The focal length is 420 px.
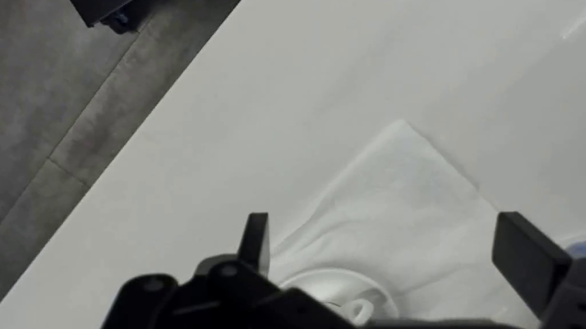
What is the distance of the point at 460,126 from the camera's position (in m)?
0.313

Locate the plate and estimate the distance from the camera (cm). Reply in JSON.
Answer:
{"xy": [333, 281], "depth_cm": 34.8}

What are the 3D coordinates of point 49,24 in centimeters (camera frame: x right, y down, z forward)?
(-65.2, -37.5, 115.7)

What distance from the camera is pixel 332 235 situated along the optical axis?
13.43 inches

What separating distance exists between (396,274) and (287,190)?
12.0 cm

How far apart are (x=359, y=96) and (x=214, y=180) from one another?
0.128 m

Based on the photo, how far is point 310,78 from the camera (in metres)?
0.302

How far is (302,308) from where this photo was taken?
0.092 metres

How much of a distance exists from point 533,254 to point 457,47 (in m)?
0.201

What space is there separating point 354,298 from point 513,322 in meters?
0.149

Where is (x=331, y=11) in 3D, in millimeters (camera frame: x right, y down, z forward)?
(26, -104, 287)

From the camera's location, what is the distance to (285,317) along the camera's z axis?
0.289 ft

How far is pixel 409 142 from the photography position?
0.317 metres

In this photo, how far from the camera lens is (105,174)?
32.9 centimetres

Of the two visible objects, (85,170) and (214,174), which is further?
(85,170)

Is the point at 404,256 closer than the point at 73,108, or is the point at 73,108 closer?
the point at 404,256

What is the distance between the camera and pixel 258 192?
0.330m

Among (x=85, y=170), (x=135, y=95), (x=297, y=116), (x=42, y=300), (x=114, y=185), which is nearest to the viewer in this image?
(x=297, y=116)
